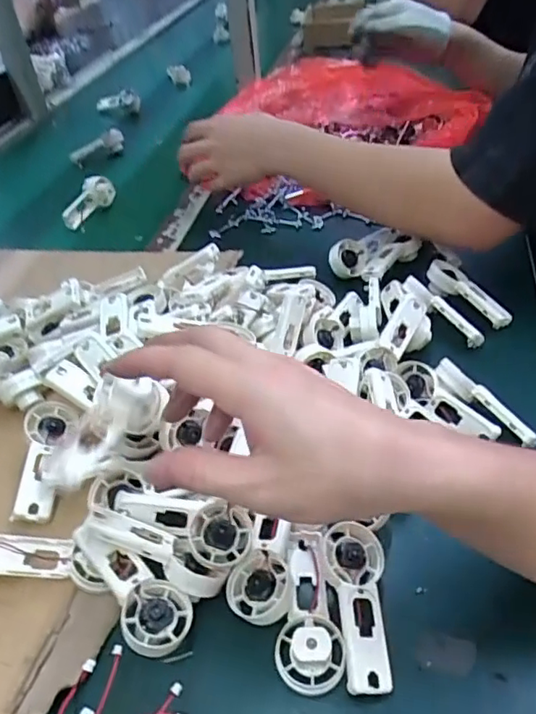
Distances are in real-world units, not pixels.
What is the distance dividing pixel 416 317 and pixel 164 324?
0.694 feet

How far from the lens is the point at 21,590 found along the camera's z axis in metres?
0.36

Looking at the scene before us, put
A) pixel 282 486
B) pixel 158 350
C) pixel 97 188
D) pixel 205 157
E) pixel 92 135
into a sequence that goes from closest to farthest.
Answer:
1. pixel 282 486
2. pixel 158 350
3. pixel 205 157
4. pixel 97 188
5. pixel 92 135

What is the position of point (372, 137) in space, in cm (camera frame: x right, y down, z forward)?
(14.7, -30.7, 79.6)

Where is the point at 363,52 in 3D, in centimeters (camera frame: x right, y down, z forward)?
(12.9, -41.3, 77.0)

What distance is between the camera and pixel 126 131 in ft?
3.54

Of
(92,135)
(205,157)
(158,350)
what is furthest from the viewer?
(92,135)

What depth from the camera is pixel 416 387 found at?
1.494 ft

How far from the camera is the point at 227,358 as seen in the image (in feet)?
0.88

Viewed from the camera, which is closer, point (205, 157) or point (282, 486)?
point (282, 486)

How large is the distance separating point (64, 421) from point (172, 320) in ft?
0.38

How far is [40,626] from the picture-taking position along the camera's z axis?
34.5cm

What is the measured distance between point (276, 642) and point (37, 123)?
3.372 ft

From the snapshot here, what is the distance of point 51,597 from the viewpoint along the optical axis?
0.36 m

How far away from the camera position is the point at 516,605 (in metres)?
0.35

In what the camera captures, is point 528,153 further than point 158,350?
Yes

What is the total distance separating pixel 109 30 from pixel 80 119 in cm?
72.1

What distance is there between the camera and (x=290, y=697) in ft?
1.04

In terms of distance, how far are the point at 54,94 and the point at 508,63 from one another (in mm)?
870

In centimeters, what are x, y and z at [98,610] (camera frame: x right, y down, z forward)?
(-10.7, 16.0, 36.0)

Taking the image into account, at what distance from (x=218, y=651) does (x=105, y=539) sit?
0.309ft

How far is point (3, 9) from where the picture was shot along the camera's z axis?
3.022 ft

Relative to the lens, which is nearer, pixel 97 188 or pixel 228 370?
pixel 228 370
